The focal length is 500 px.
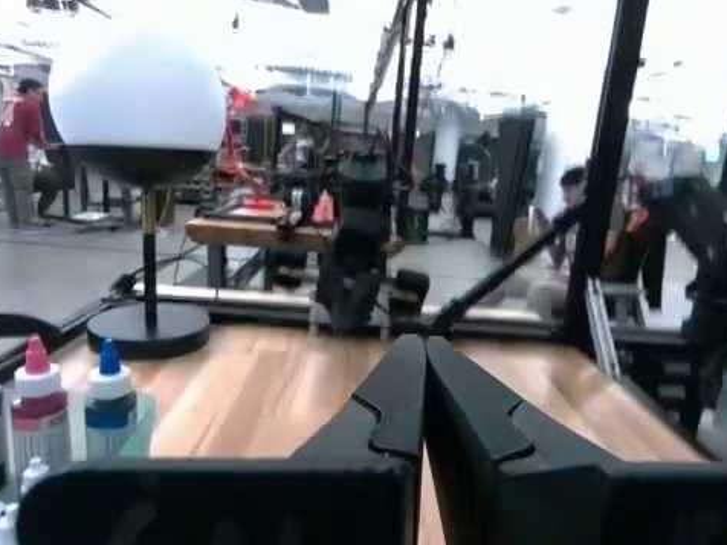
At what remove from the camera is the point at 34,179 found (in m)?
4.495

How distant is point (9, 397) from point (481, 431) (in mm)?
424

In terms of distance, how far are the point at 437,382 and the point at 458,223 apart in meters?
3.804

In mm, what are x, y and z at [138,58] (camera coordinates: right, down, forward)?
(-261, -248, 583)

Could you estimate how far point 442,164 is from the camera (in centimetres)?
397.3

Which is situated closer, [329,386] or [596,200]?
[329,386]

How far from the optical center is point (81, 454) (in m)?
0.397

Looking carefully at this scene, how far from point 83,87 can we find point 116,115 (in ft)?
0.144

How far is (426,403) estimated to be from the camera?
0.085m

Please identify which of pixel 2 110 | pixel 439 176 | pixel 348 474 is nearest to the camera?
pixel 348 474

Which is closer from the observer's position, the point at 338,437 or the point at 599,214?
the point at 338,437

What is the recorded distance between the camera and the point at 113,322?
67.5cm

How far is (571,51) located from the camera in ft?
11.585

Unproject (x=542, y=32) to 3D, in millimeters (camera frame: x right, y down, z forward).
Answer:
(1313, -1751, 3549)

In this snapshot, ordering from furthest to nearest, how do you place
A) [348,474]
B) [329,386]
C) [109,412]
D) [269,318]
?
[269,318]
[329,386]
[109,412]
[348,474]

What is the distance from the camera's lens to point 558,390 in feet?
2.008

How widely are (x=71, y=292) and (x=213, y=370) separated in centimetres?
314.7

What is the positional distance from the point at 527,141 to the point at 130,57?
3165 mm

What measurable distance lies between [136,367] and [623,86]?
78.9 centimetres

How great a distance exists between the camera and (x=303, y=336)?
0.702 meters

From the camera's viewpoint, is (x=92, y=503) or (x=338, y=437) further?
(x=338, y=437)

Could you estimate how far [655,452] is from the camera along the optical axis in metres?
0.484

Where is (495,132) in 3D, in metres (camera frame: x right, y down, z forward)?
(1.041, -1.103, 3.847)
